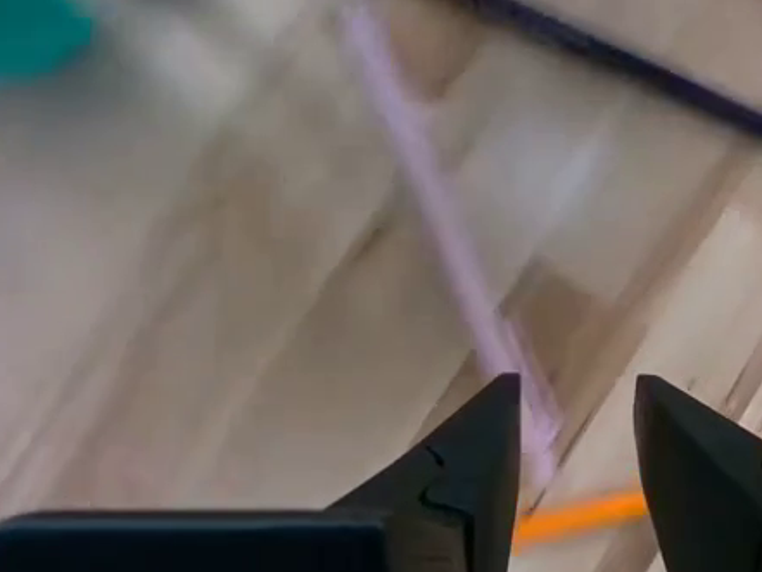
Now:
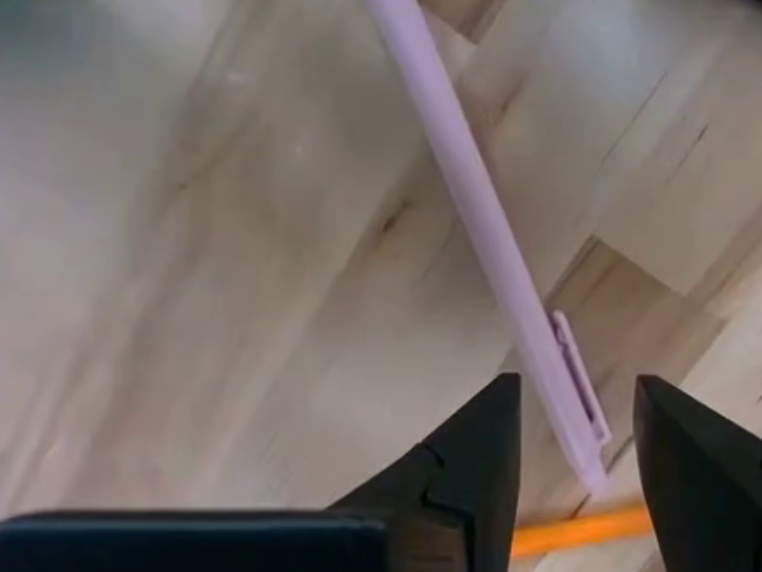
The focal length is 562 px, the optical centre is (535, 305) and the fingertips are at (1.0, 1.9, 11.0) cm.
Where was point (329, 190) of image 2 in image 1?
[318, 215]
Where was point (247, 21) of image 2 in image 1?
[260, 93]
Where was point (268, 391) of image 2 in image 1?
[255, 393]
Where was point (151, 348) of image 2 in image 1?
[150, 353]
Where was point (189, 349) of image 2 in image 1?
[185, 355]
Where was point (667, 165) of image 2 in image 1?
[588, 201]
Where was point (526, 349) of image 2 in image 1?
[483, 352]
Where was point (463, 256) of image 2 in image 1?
[428, 273]
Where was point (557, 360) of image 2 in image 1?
[510, 360]
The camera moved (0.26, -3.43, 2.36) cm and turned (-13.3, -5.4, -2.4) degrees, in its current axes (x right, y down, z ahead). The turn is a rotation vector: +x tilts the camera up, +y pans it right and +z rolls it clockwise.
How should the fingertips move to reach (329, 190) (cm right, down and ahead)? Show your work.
Match in image 1: (318, 215)
Lens distortion: small
Without the rotation = (318, 215) rotated by (13.3, 5.4, 2.4) degrees = (371, 70)
Shift in y = 70 − 190 = -120 px
Pixels from centre = 70 − 305 = -235 px
Depth = (focal length × move down − pixels from centre × move ahead) / shift = (562 × (-3.43) − (-235) × 2.36) / (-120) = (-1927.66 − (-554.6)) / (-120) = -1373.06 / (-120) = 11.4 cm
Right of the camera = (x − centre x) × depth / focal length = (329 − 535) × 11.4 / 562 = -4.2 cm
Down from the camera = (y − centre y) × depth / focal length = (190 − 305) × 11.4 / 562 = -2.3 cm
Offset = (right, down, depth) − fingertips = (-4.2, -2.3, 11.4) − (1.0, 1.9, 11.0) = (-5.2, -4.2, 0.4) cm
Between the fingers? no
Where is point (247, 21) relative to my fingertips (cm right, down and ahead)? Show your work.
Match in image 1: (260, 93)
Lens distortion: small
Without the rotation = (260, 93) rotated by (13.3, 5.4, 2.4) degrees = (306, -72)
Shift in y = -72 − 21 = -93 px
Pixels from centre = -72 − 305 = -377 px
Depth = (focal length × move down − pixels from centre × move ahead) / shift = (562 × (-3.43) − (-377) × 2.36) / (-93) = (-1927.66 − (-889.72)) / (-93) = -1037.94 / (-93) = 11.2 cm
Right of the camera = (x − centre x) × depth / focal length = (247 − 535) × 11.2 / 562 = -5.7 cm
Down from the camera = (y − centre y) × depth / focal length = (21 − 305) × 11.2 / 562 = -5.7 cm
Offset = (right, down, depth) − fingertips = (-5.7, -5.7, 11.2) − (1.0, 1.9, 11.0) = (-6.7, -7.6, 0.2) cm
Between the fingers? no
